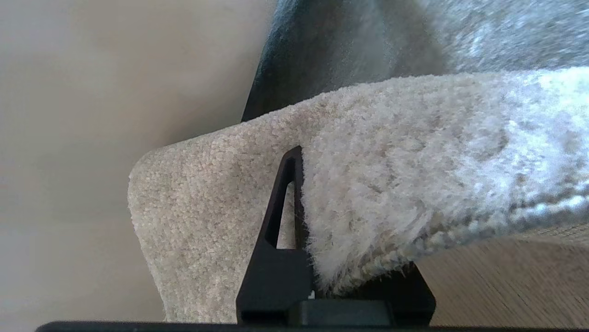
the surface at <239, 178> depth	165 mm
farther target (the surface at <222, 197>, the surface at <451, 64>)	the surface at <451, 64>
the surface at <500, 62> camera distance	344 mm
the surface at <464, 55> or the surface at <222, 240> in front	the surface at <222, 240>
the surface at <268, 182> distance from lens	157 mm
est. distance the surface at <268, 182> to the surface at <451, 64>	344 mm
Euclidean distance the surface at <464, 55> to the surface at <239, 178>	349 mm
